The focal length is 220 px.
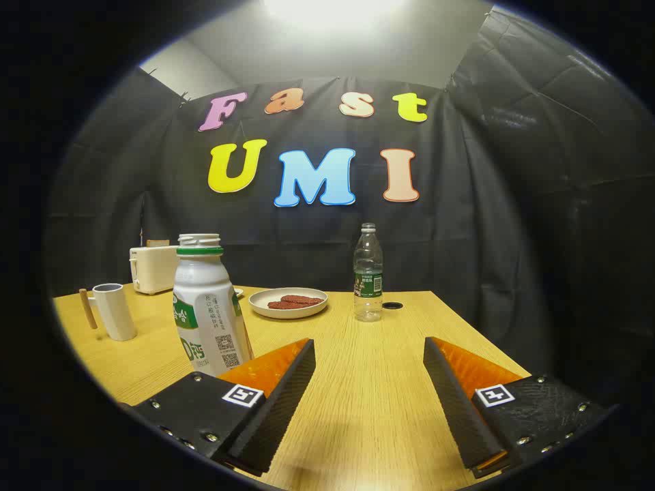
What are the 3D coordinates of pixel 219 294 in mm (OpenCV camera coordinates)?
(-80, 39, 145)

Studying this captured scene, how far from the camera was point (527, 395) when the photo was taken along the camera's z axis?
3.7 cm

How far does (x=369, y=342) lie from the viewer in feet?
1.090

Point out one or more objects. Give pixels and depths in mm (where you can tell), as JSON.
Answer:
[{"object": "white cup", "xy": [114, 311]}, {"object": "white toaster", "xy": [153, 269]}, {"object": "white juice bottle", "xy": [208, 306], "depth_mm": 136}, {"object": "clear water bottle", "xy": [369, 272]}, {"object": "wooden table", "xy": [369, 396], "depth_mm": 183}, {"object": "small dark disc", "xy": [394, 305], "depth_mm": 548}]

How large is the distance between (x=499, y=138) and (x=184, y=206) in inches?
59.87

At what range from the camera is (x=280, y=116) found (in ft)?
3.273

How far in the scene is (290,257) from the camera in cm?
94.4

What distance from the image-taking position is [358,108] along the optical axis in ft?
3.153

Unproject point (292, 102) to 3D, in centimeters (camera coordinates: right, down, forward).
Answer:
(-24.9, -90.8, 99.8)

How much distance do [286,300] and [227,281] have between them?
0.419m

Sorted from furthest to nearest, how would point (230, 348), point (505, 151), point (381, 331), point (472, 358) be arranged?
point (505, 151) > point (381, 331) > point (230, 348) > point (472, 358)

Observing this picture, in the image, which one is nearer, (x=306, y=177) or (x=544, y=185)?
(x=544, y=185)

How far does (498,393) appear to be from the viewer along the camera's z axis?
47 mm

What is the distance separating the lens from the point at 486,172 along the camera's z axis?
2.312ft

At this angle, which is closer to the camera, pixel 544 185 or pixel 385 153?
pixel 544 185

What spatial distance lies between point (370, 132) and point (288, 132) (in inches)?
15.95

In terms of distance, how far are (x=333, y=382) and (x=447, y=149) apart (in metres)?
1.110

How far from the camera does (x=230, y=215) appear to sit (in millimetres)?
988
